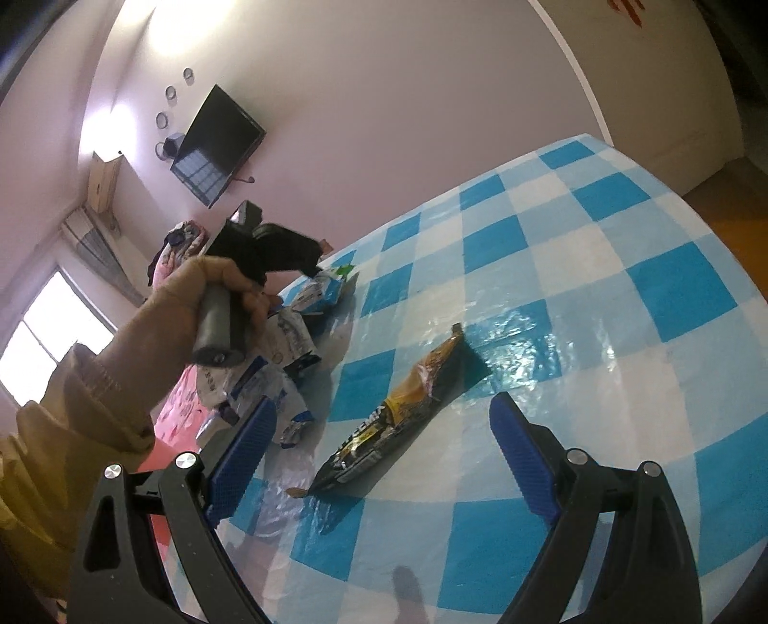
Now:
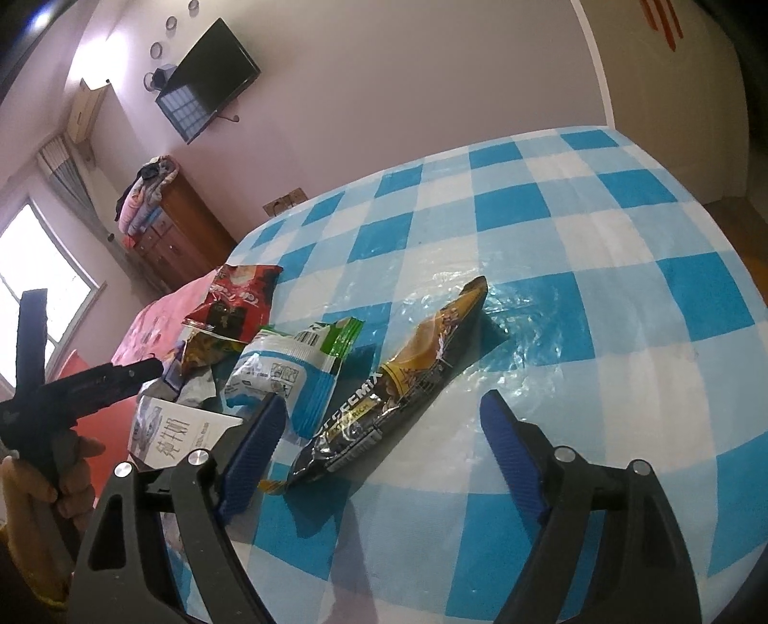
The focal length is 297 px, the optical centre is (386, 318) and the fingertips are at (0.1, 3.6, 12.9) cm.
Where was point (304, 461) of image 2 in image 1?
[322, 474]
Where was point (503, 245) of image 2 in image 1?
[487, 282]
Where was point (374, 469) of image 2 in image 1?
[375, 484]
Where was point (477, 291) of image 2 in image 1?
[455, 333]
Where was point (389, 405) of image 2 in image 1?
[386, 432]
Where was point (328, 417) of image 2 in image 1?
[343, 441]
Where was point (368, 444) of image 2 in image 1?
[370, 462]
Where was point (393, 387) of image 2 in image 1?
[391, 417]
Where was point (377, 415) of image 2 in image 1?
[377, 440]
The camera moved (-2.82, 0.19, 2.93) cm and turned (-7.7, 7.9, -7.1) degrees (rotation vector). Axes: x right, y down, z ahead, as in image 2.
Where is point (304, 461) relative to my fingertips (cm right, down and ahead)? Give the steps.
In image 1: (322, 474)
Lens distortion: too large to triangulate
Depth by eye ≈ 12.6 cm
Right of the camera ≈ -3.9 cm
Down from the camera ≈ 6.8 cm
Offset = (right, down, depth) − fingertips = (-3.9, 6.8, 12.6) − (0.1, 3.6, 12.9) = (-4.0, 3.2, -0.3) cm
Between the fingers? no
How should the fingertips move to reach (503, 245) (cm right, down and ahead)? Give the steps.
In image 1: (487, 282)
Lens distortion: too large to triangulate
Depth by eye ≈ 17.9 cm
Right of the camera ≈ 7.6 cm
Down from the camera ≈ -4.8 cm
Offset = (right, down, depth) − fingertips = (7.6, -4.8, 17.9) − (0.1, 3.6, 12.9) = (7.5, -8.4, 5.0) cm
Between the fingers? no
